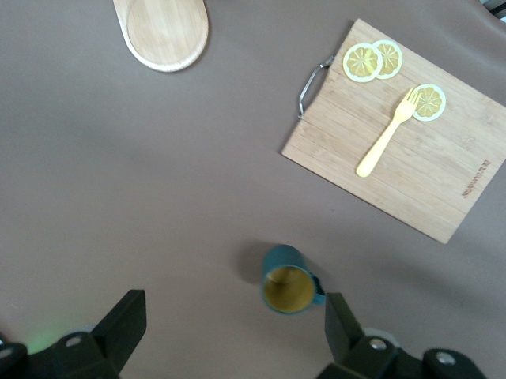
From the camera's view, to sweep the thin handle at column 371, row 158 away from the gripper, do you sweep to the right?
Answer: yes
If the thin handle slid sideways at a constant speed, which way, right or left, would get it out of the photo later?
Answer: left
If the items were listed from top to bottom as they appear in the image, would the cup come after the thin handle?
Answer: yes
